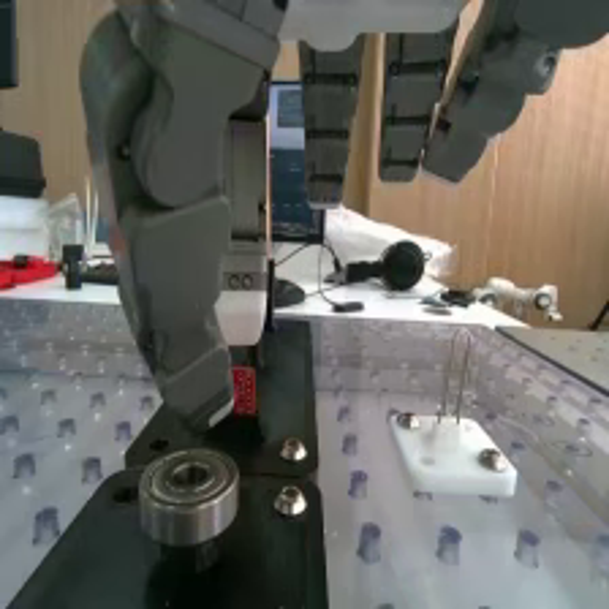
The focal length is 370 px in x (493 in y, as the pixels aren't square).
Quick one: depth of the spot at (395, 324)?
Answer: 350 millimetres.
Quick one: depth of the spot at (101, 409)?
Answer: 178 millimetres.
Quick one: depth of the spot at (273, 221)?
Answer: 988 millimetres.
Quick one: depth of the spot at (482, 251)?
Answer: 2535 millimetres.
